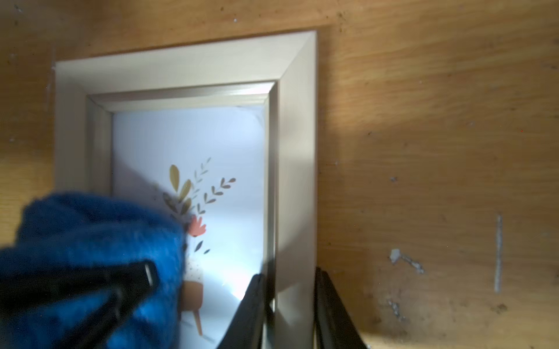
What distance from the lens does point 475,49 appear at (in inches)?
3.43

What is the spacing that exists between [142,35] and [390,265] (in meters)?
0.185

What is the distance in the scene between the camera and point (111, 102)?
0.107m

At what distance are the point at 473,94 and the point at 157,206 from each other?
0.533ft

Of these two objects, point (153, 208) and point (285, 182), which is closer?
point (285, 182)

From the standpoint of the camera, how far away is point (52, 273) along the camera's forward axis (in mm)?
72

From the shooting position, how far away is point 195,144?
0.343 ft

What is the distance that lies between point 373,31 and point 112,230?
152mm

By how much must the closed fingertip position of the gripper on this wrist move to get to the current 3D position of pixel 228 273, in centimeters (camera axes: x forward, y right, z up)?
(0.3, -2.6, 0.4)

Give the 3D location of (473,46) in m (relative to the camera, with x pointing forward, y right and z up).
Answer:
(0.087, 0.087, 0.053)

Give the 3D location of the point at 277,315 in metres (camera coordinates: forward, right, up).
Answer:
(0.083, 0.000, -0.056)

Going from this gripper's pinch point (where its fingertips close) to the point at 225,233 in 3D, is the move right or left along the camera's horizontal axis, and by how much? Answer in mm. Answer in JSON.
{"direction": "left", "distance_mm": 28}

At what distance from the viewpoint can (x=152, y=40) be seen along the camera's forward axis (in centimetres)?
12.0

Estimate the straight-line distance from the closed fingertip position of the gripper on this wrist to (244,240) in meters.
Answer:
0.027

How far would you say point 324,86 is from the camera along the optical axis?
0.100m

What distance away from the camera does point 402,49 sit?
9.3 cm

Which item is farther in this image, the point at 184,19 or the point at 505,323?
the point at 184,19

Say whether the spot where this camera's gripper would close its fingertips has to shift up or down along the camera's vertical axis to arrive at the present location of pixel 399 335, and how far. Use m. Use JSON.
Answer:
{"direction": "down", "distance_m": 0.020}

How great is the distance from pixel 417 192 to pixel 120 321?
14.2 centimetres

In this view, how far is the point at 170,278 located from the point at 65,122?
99 millimetres

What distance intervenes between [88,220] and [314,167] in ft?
0.365

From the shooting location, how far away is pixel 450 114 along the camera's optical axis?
8.9 cm

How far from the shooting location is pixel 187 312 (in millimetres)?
102

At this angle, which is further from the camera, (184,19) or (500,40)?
(184,19)

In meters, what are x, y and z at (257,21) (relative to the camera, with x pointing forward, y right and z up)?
(0.107, -0.011, 0.078)
